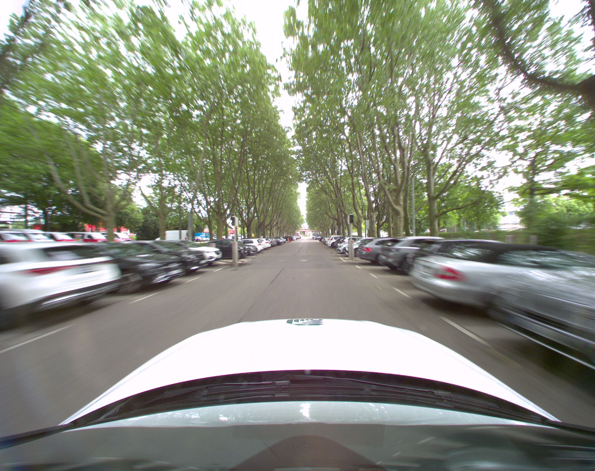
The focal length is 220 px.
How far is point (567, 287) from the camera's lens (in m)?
2.37

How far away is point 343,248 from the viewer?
62.0 feet

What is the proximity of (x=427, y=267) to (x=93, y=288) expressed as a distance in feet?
24.3

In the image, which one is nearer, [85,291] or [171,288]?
[85,291]

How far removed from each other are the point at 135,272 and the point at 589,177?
36.1 metres

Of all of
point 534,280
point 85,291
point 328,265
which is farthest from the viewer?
point 328,265

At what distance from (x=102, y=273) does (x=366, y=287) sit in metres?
6.66

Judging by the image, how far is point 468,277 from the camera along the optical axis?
4214 millimetres

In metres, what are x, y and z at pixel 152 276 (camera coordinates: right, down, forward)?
(-4.58, 1.27, 6.82)

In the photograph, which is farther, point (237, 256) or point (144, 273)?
point (237, 256)

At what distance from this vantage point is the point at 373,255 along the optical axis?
1158 centimetres

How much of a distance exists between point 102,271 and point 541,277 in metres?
8.11

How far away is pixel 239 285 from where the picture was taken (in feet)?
23.1

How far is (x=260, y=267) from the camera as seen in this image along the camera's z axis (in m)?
11.2

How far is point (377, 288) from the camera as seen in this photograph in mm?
6344

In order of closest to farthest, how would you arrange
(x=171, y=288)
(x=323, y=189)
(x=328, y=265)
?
(x=171, y=288), (x=328, y=265), (x=323, y=189)

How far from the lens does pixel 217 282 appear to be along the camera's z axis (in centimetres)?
774

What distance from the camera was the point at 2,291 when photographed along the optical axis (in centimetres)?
411

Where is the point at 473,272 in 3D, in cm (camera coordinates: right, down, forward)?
(323, 71, 418)

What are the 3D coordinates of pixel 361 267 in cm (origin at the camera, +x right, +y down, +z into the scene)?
(286, 157, 1059)

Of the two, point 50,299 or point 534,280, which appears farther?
point 50,299

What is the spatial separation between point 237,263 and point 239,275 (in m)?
5.34

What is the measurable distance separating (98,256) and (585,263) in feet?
30.4
